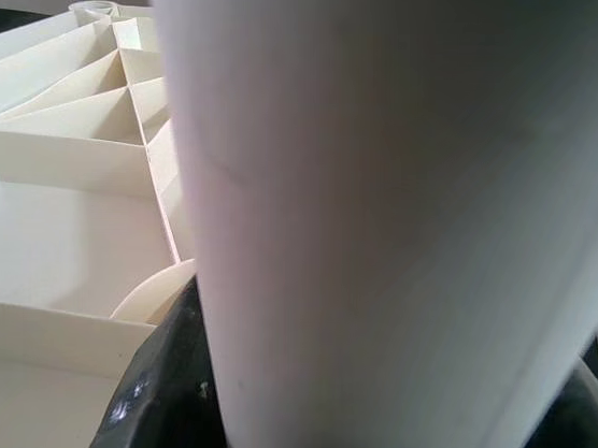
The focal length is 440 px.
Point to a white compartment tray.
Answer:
[51,212]

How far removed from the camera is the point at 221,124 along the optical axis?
0.051 meters

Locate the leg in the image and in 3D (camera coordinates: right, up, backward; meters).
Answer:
[383,212], at (0.009, 0.001, -0.045)

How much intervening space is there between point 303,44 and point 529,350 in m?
0.047

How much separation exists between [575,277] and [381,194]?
0.090 ft

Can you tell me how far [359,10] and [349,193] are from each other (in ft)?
0.058

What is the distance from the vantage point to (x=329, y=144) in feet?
0.145

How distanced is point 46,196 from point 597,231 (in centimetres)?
24.0

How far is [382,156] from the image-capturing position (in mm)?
43

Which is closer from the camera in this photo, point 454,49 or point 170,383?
point 454,49

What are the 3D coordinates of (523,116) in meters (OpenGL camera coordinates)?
(0.021, 0.010, -0.041)

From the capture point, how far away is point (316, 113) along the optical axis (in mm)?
44

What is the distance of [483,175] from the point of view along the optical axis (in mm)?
43

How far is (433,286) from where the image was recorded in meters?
0.048

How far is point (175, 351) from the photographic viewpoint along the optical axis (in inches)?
2.46

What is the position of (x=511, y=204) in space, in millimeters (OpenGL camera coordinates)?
(22, 2, -44)

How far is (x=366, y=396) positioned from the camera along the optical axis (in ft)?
0.184
